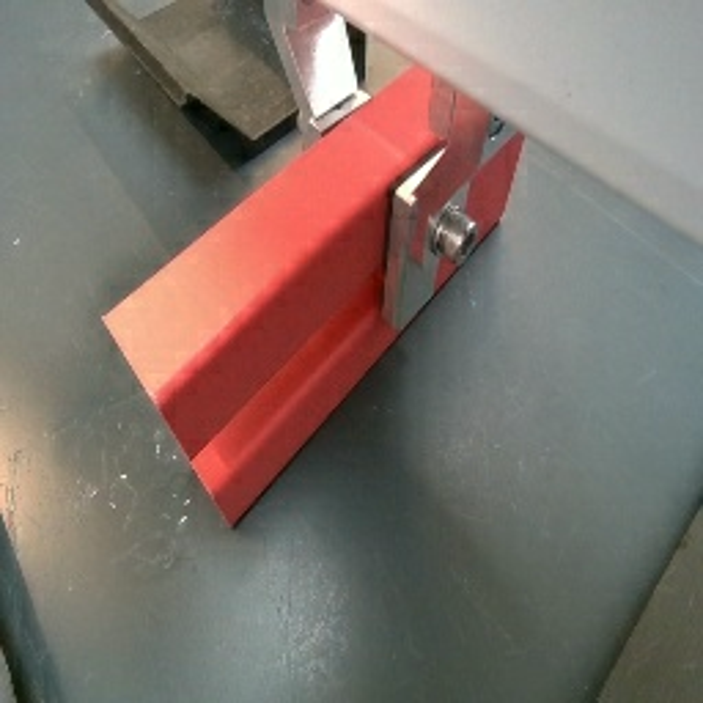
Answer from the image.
how far away is the surface at (264, 547) from the camera in this shot 13.6 cm
From where this photo was taken, how far away is the surface at (531, 31)? 6.2 cm
What's the camera's distance to the surface at (108, 556)? 13.5 cm
What's the distance from my viewpoint to the surface at (23, 501)? 14.3 cm
From this vantage point, how far off is the surface at (468, 155)? 13.3 cm
how far away is the surface at (468, 155) from the surface at (108, 556) 14.7 cm
